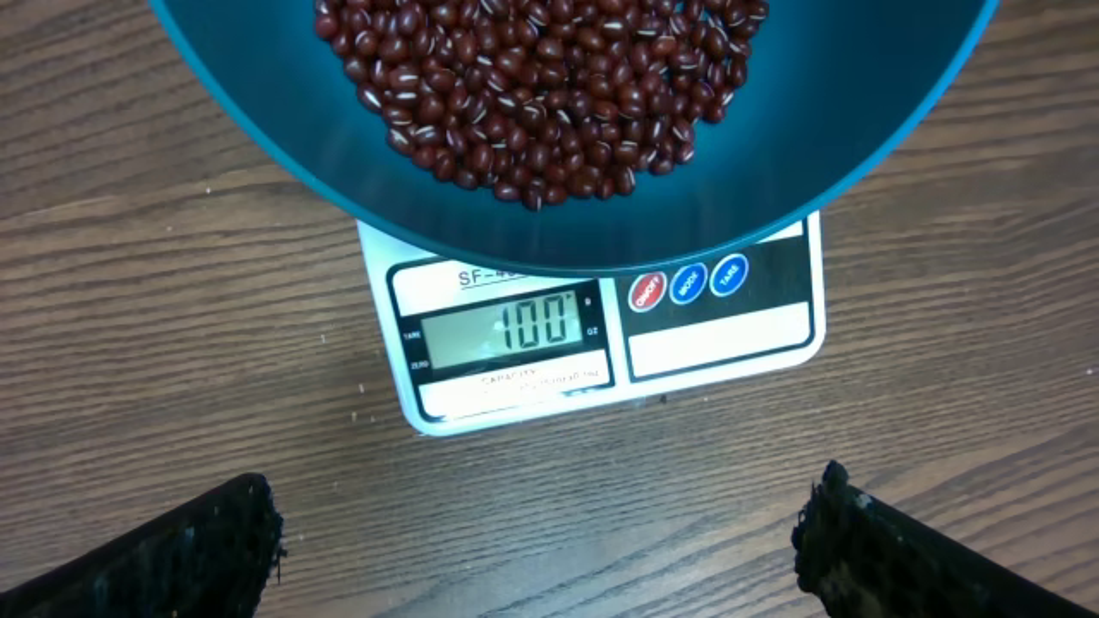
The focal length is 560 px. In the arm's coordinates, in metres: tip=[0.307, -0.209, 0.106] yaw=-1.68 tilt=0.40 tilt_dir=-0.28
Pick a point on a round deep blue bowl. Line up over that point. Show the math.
Round deep blue bowl: pixel (825, 157)
Spot straight below the gripper: (527, 389)
Offset right in the image ≈ 0.059 m
Offset up in the image ≈ 0.066 m
Image right, in the arm's axes = (cos(yaw), sin(yaw)) = (cos(-1.68), sin(-1.68)) = (-0.109, -0.994)
Image up, in the arm's axes = (-sin(yaw), cos(yaw)) = (0.994, -0.109)
Move = offset right · image right + offset up · image up = 0.059 · (-0.109, -0.994) + 0.066 · (0.994, -0.109) = (0.059, -0.066) m
Target = tip + move = (0.307, -0.209) + (0.059, -0.066) = (0.366, -0.275) m
Length of the move = √(0.059² + (-0.066)²) = 0.089 m
Already lined up (within 0.02 m)? 0.089 ≥ 0.02, so no
